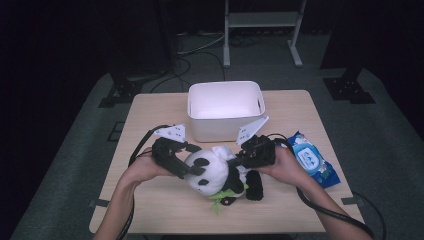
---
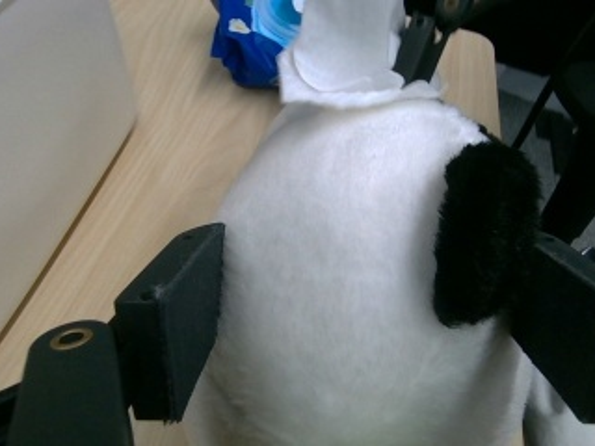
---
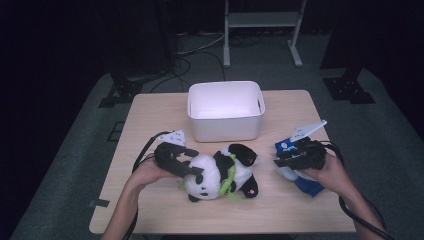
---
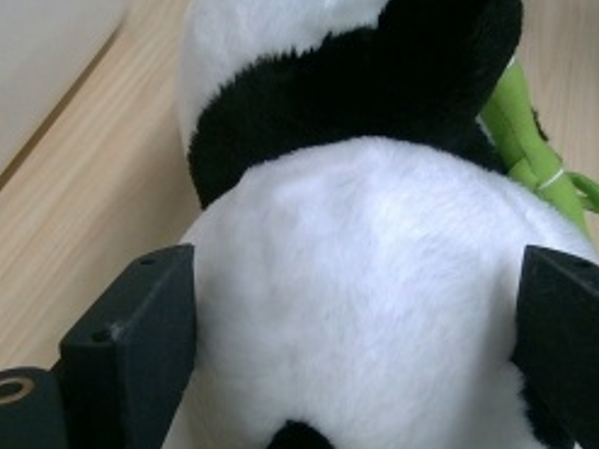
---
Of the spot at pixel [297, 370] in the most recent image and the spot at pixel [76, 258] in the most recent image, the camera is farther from the spot at pixel [76, 258] in the most recent image.
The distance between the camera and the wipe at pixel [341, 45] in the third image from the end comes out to 13.0cm.
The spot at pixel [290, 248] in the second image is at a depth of 9.0cm.
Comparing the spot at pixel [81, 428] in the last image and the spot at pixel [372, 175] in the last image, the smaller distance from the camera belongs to the spot at pixel [81, 428] in the last image.
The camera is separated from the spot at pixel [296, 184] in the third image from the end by 9.2cm.
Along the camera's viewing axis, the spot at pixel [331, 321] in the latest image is 9.0cm out.
